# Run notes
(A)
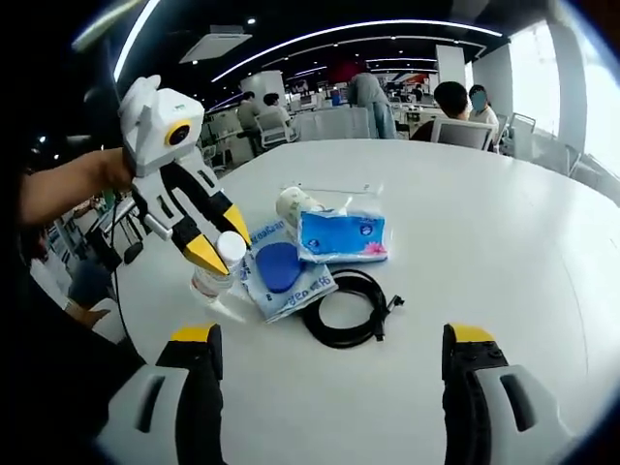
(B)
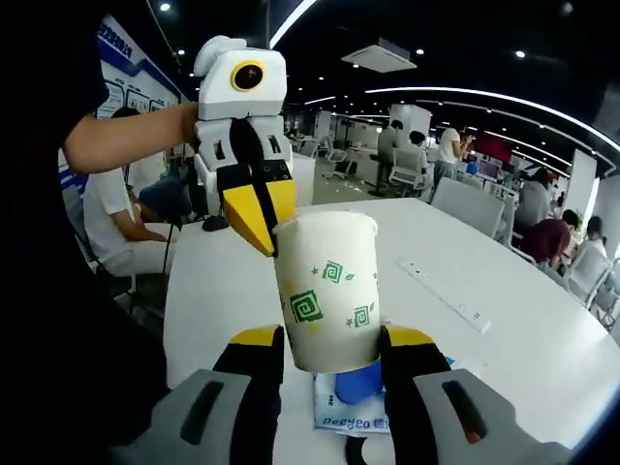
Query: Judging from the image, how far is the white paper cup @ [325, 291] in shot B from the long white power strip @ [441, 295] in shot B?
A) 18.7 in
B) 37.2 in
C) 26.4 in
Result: A
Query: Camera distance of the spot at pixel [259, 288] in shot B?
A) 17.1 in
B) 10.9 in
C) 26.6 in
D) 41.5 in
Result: A
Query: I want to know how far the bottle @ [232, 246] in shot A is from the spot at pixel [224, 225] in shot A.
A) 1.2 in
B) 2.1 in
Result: A
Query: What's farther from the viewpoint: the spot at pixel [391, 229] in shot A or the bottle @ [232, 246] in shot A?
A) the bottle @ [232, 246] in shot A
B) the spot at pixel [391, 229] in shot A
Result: B
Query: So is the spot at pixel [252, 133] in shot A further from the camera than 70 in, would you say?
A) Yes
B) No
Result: A
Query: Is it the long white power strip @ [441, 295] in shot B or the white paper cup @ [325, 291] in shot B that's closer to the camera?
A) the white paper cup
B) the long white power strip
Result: A
